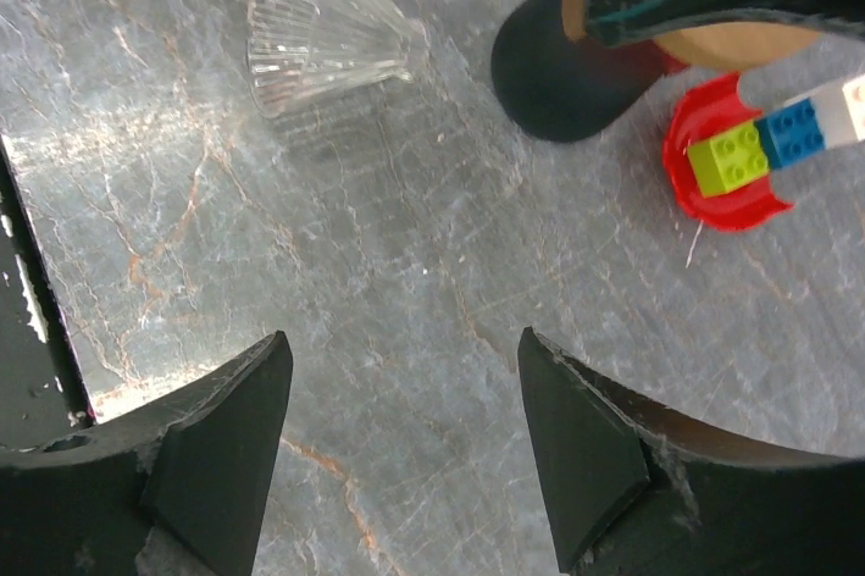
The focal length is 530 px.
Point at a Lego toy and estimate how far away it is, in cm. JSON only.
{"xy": [791, 133], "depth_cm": 29.9}
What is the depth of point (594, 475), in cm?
8.9
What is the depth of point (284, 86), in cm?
29.4
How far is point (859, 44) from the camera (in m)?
0.380
